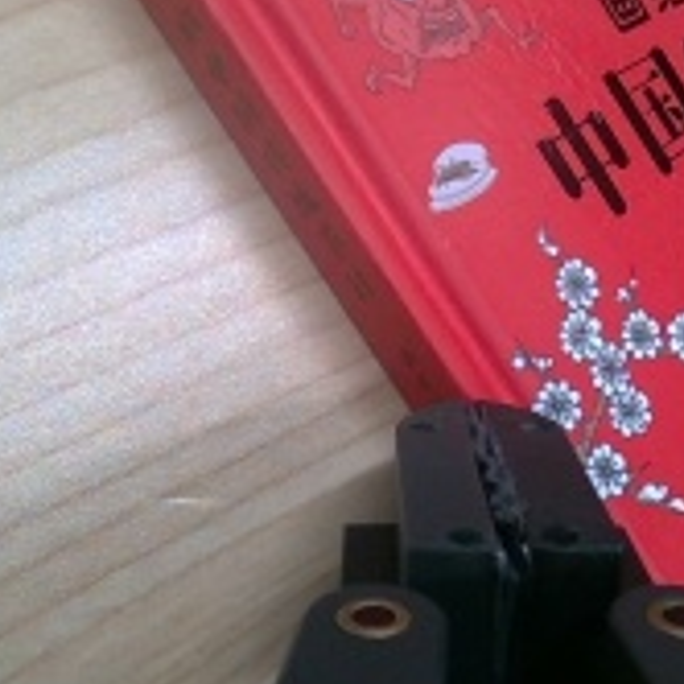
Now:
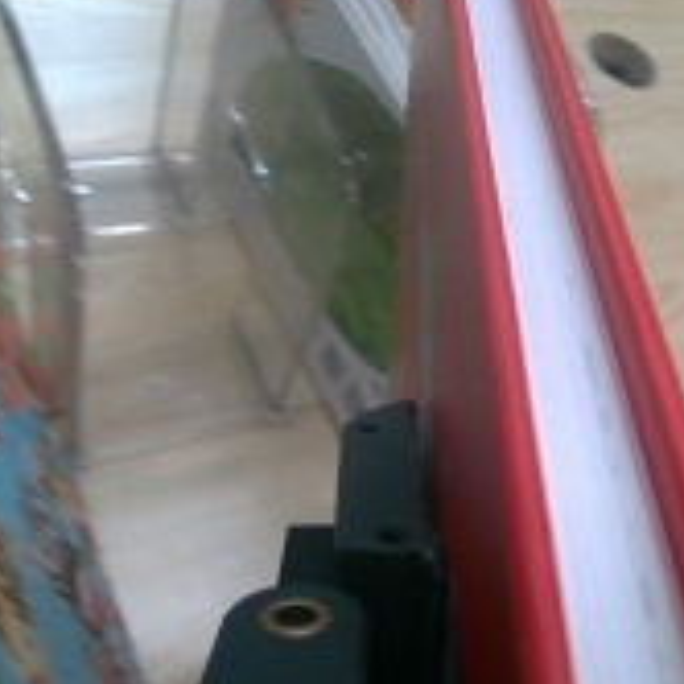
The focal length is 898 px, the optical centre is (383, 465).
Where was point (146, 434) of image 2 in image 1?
out of view
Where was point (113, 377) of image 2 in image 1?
out of view
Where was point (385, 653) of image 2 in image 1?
on the gripper
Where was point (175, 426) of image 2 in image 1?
out of view
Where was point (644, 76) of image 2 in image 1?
out of view
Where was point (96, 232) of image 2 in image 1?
out of view
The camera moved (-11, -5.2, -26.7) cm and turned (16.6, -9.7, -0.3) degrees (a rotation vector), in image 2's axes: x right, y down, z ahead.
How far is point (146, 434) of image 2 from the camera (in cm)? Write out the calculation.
Same point in image 1: out of view, so can't triangulate
Depth by eye ≈ 33.7 cm
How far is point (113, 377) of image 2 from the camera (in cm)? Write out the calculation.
Same point in image 1: out of view, so can't triangulate
Depth by eye ≈ 34.5 cm
